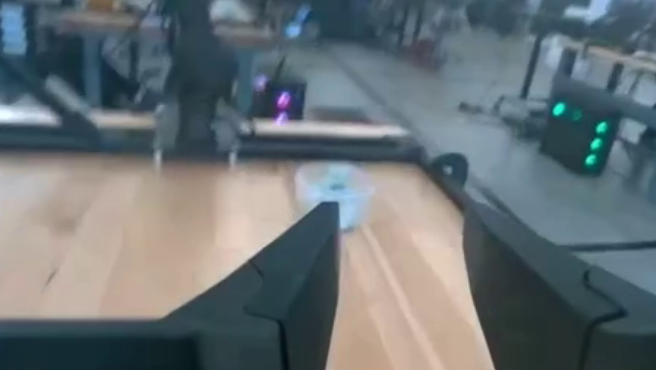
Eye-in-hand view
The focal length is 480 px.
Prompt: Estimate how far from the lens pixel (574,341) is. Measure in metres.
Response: around 0.061 m

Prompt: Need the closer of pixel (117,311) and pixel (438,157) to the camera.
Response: pixel (117,311)

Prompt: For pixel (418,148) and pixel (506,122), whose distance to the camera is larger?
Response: pixel (506,122)

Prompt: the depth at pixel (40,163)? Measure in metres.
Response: around 0.673 m

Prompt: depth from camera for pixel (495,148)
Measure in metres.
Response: around 3.456 m

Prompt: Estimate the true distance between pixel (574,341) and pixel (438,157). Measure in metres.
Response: around 0.738 m

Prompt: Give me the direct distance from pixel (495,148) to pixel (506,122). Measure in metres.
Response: around 0.609 m

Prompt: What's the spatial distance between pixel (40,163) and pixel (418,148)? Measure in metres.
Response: around 0.579 m

